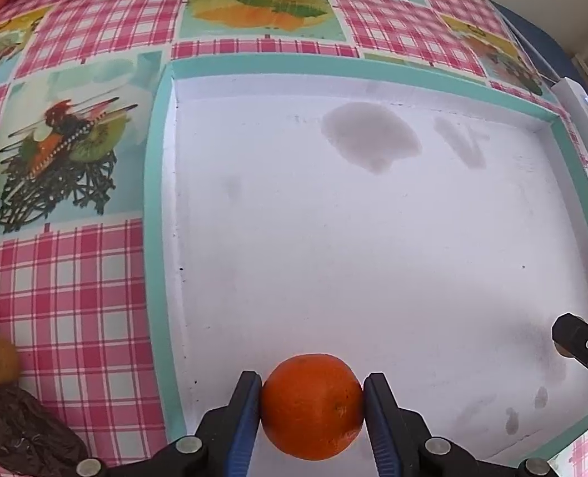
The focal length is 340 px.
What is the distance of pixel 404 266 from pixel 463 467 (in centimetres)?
11.6

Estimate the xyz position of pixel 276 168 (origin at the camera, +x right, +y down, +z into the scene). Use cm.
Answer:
(-0.9, -3.6, 17.1)

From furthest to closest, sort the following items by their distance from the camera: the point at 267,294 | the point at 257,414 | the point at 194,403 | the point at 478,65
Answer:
1. the point at 478,65
2. the point at 267,294
3. the point at 194,403
4. the point at 257,414

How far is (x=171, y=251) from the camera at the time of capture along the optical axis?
0.14 meters

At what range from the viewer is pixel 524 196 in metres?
0.20

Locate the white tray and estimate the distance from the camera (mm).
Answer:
[414, 245], 171 mm

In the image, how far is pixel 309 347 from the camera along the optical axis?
143 millimetres

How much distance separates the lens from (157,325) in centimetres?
11.0

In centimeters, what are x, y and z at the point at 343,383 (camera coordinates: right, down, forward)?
(1.6, 4.8, 10.4)

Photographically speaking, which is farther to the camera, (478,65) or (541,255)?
(478,65)

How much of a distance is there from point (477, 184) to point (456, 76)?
0.338ft

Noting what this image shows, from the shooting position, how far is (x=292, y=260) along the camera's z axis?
156 millimetres

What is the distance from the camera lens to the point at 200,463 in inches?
2.53

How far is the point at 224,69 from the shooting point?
0.536 feet

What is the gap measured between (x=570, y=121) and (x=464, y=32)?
146 mm

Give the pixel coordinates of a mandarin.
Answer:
[312, 406]

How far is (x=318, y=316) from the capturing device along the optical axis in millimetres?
149

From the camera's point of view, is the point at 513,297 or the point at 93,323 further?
the point at 513,297

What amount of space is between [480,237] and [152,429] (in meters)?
0.20

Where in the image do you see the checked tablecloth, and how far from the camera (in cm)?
[69,289], 13.4 cm
